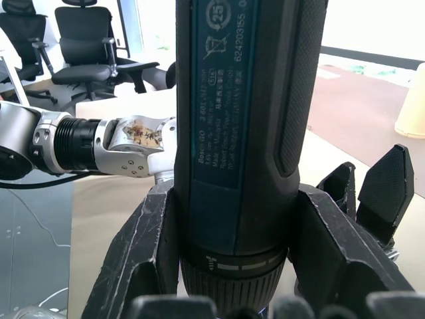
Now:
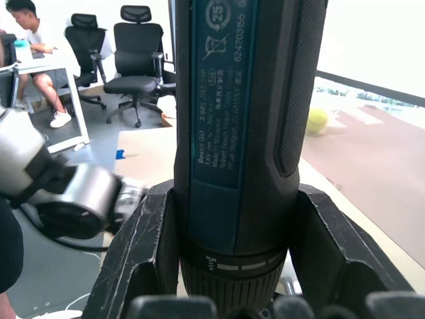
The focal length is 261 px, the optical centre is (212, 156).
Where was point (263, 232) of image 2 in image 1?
on the gripper
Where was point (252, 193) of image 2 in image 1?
on the gripper
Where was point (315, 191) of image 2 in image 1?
on the gripper
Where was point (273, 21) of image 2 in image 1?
on the gripper
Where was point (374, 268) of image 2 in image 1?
on the gripper
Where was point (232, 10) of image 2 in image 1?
on the gripper
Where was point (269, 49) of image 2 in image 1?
on the gripper
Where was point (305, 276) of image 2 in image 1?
on the gripper
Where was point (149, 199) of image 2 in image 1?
on the gripper
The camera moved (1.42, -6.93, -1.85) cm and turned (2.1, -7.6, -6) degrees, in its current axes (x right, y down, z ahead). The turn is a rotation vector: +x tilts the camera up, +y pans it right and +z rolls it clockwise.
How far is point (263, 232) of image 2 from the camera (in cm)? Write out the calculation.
Same point in image 1: it moves with the camera, so can't triangulate
Depth by eye ≈ 7.3 cm
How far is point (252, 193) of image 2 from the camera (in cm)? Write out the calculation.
Same point in image 1: it moves with the camera, so can't triangulate
Depth by eye ≈ 6.6 cm
